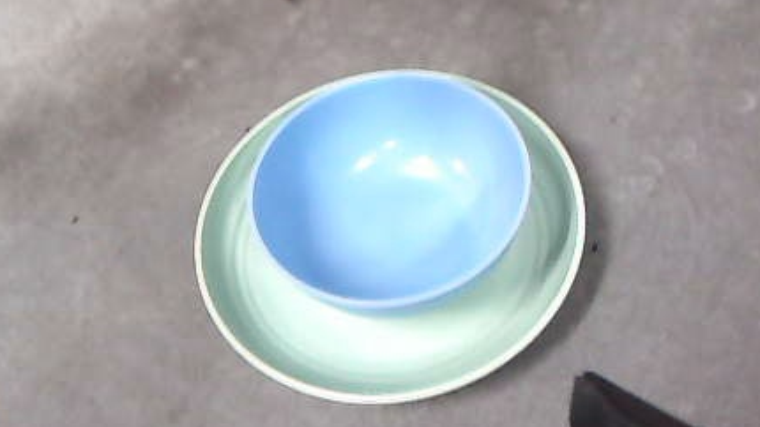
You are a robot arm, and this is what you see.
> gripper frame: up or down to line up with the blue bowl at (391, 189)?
down
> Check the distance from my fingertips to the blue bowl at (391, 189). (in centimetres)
33.0 cm
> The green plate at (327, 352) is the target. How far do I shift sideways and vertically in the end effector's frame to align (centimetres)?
2.5 cm to the right and 13.9 cm down
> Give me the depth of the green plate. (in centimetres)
39.9 cm
